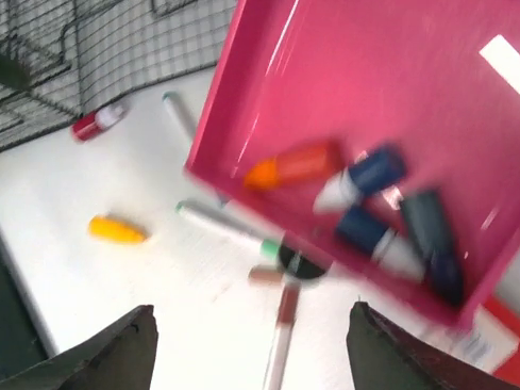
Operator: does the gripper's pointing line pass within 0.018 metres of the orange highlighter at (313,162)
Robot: no
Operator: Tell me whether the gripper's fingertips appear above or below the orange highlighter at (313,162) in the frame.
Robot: below
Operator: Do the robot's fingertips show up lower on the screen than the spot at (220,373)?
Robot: no
